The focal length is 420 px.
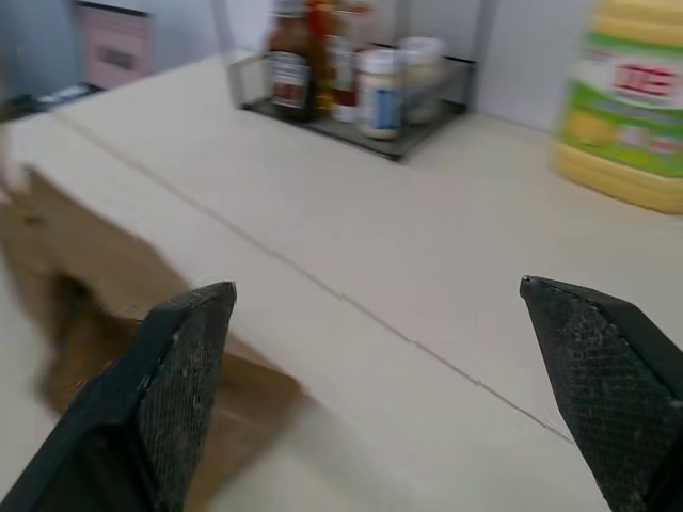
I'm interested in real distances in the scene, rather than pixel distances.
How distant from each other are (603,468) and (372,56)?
49.9 centimetres

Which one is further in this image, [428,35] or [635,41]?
[428,35]

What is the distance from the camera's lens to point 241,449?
246 mm

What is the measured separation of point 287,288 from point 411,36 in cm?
42.3

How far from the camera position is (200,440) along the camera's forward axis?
80 mm

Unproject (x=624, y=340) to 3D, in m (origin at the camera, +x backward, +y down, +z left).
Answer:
(-0.067, 0.014, -0.047)

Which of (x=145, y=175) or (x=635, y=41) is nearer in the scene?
(x=635, y=41)

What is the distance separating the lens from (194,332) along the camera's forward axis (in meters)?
0.078

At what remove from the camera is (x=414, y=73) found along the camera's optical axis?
50.9cm

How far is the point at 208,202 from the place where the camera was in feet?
1.486

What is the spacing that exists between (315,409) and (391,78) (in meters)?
0.390

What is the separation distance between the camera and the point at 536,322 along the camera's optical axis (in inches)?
3.83

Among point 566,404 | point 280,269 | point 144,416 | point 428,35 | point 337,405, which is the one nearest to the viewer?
point 144,416

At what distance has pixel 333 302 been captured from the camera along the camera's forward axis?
33.9cm

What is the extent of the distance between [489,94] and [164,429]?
59.4 cm

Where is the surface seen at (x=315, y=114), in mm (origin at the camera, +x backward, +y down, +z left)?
(-580, -196, 27)

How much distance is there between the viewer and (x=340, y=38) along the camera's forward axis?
1.673ft

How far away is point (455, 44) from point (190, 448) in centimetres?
59.3

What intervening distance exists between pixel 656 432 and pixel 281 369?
24.9 cm

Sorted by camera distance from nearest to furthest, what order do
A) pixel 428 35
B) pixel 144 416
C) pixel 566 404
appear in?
pixel 144 416 < pixel 566 404 < pixel 428 35

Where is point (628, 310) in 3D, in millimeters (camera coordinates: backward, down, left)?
(-74, 10, -52)

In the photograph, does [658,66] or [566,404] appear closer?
[566,404]

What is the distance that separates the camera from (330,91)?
0.561 metres
